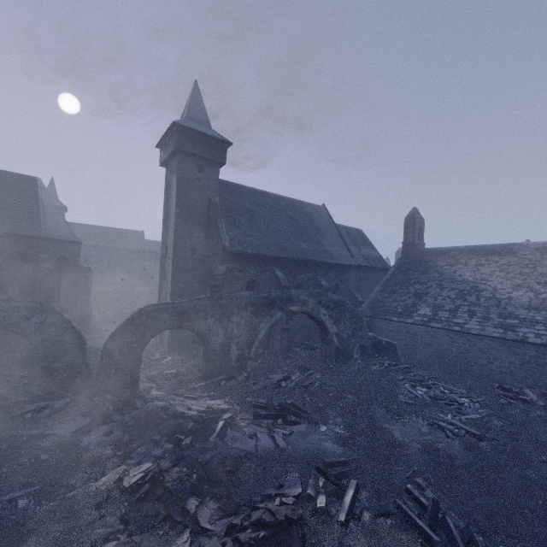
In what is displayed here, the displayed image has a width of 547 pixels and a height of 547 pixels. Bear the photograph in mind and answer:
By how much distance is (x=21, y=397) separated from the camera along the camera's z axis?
1068 cm

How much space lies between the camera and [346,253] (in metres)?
25.6

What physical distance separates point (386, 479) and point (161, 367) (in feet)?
39.9

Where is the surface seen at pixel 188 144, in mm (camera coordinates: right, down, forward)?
(-5816, -8796, 18703)

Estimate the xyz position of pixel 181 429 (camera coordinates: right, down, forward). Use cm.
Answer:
(-285, 484, 848)

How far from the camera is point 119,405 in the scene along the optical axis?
9852 mm

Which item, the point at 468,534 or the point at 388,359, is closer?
the point at 468,534

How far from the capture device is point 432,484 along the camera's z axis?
709 cm

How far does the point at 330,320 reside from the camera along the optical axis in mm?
17156

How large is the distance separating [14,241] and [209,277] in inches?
512

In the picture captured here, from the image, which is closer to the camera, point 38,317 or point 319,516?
point 319,516

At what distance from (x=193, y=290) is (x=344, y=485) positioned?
48.4 feet

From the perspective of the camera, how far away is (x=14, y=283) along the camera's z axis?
18.4m

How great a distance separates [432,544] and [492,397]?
11.2 metres

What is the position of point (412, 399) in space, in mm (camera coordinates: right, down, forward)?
(6479, 5881, 12758)

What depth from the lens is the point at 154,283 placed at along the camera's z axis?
37500 millimetres

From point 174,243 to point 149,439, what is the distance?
1275 cm

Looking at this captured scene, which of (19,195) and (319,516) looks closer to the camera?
(319,516)

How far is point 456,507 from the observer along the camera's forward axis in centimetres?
644

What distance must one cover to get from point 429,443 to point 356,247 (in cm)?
2122

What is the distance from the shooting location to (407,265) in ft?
82.6

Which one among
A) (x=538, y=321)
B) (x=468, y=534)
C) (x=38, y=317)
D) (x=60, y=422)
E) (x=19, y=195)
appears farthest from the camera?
(x=19, y=195)

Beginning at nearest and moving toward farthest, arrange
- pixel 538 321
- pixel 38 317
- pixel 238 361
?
pixel 38 317
pixel 238 361
pixel 538 321
